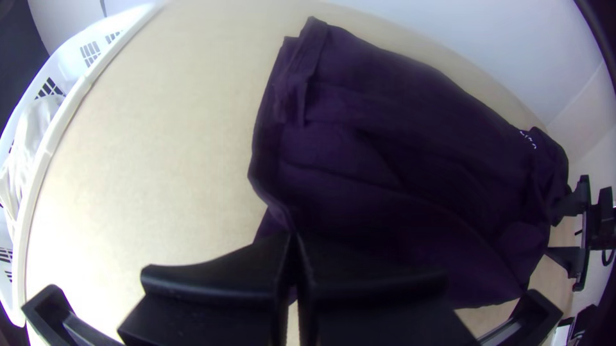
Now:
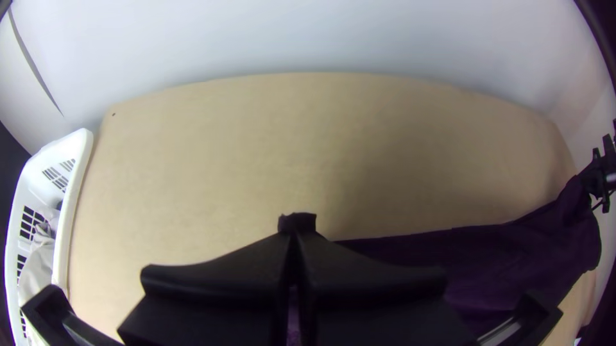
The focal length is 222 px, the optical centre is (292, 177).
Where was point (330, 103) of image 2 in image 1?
[343, 17]
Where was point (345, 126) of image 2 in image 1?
[351, 27]
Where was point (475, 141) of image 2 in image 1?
[451, 72]
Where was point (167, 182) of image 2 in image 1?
[223, 24]
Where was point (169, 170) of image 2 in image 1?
[225, 20]
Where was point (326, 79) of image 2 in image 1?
[344, 9]
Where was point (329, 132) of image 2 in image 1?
[339, 26]
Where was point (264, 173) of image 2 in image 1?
[293, 28]
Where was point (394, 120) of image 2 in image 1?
[386, 36]
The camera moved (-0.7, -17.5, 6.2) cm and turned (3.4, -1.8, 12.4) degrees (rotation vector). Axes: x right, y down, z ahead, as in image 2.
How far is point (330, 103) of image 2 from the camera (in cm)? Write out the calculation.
Same point in image 1: (343, 17)
Lens distortion: too large to triangulate
Depth by eye ≈ 23.9 cm
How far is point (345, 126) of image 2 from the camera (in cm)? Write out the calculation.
Same point in image 1: (351, 27)
Lens distortion: too large to triangulate
Depth by eye ≈ 22.3 cm
